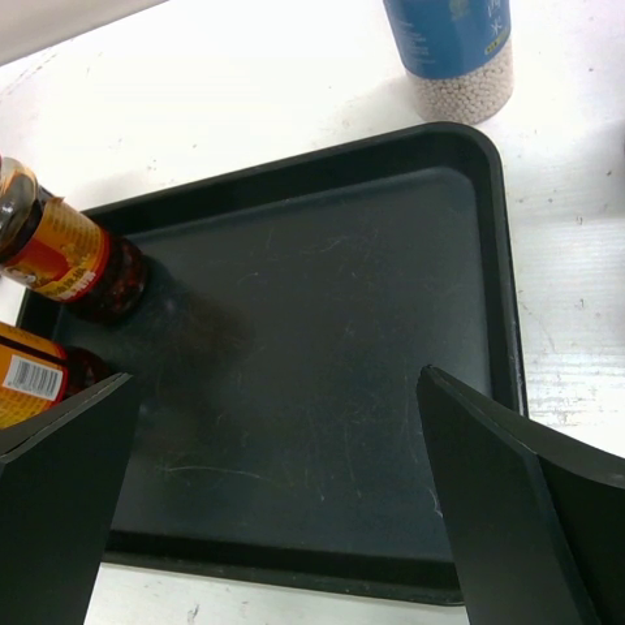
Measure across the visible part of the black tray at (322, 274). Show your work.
Real size ≈ 24.2 cm
Opposite edges: (252, 169), (299, 586)
Apparent size = √((299 - 252)² + (586 - 169)²) = 420 px
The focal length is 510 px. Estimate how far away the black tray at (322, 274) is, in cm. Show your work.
Distance = focal length × real size / apparent size = 510 × 24.2 / 420 = 29.4 cm
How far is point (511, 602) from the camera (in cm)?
8.6
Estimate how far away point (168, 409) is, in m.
0.318
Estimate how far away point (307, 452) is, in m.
0.269
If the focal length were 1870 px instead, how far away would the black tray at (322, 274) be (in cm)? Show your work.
Distance = focal length × real size / apparent size = 1870 × 24.2 / 420 = 107.7 cm
